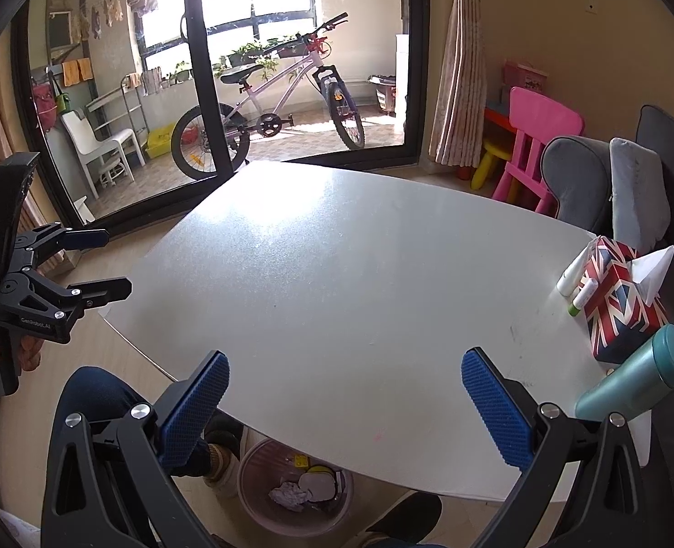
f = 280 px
distance the surface at (x=411, y=103) to the surface at (x=341, y=212): 1.231 m.
extra depth of the surface at (x=312, y=132) over the surface at (x=525, y=290): 1.709 m.
the surface at (x=381, y=203) / the surface at (x=312, y=132) distance: 1.870 m.
